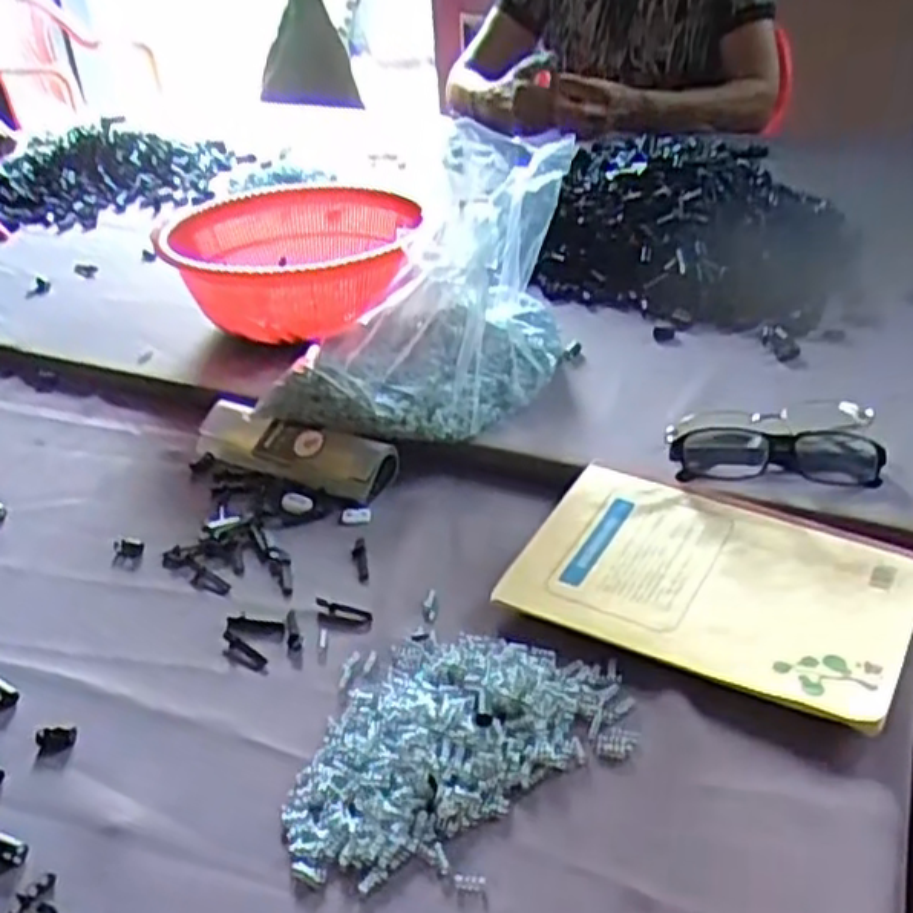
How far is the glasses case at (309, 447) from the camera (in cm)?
68.2
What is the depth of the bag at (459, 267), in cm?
68.1
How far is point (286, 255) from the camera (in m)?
0.79
